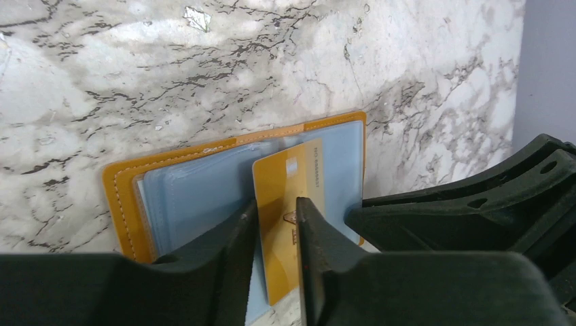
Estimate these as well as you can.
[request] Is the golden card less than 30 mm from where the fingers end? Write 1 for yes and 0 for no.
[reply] 1
